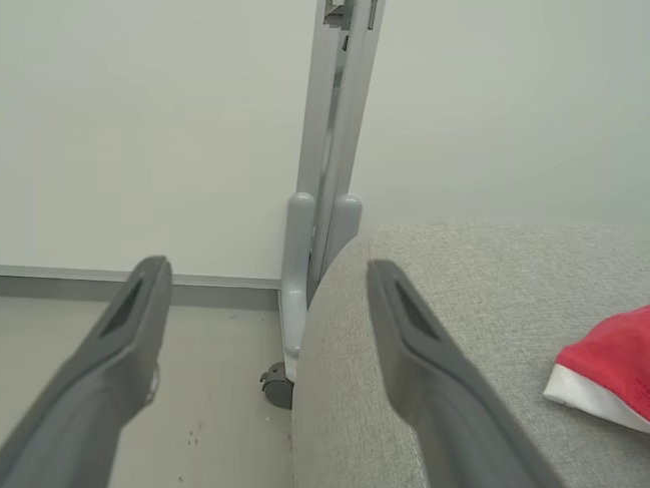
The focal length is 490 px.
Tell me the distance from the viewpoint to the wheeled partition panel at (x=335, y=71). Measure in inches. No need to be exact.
Estimated at 25 inches.
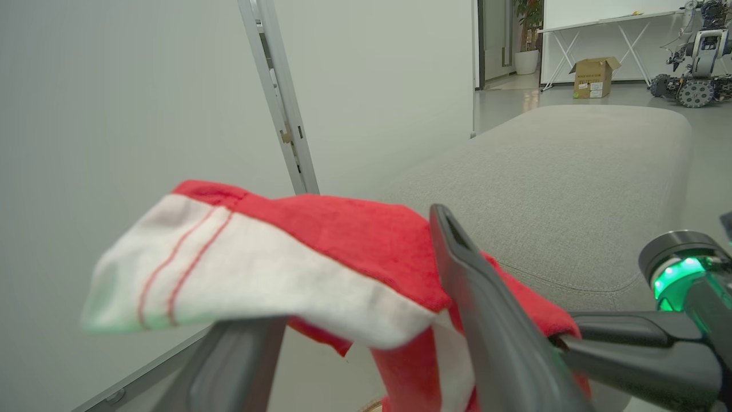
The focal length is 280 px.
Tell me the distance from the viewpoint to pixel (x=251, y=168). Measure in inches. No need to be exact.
Estimated at 28 inches.
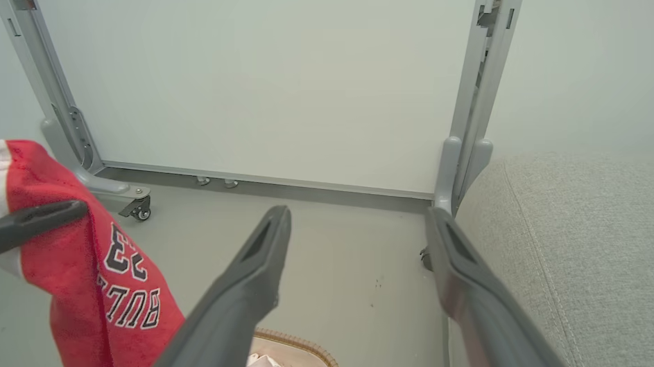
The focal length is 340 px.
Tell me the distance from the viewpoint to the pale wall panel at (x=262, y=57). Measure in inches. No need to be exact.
Estimated at 29 inches.
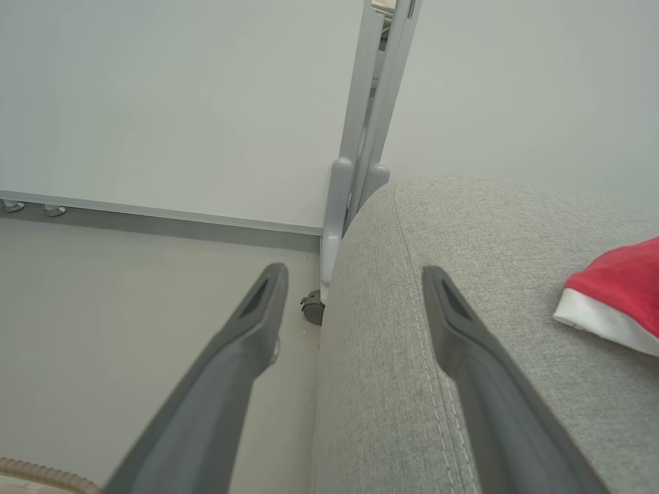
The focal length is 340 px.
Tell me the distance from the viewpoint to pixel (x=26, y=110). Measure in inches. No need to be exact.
Estimated at 22 inches.
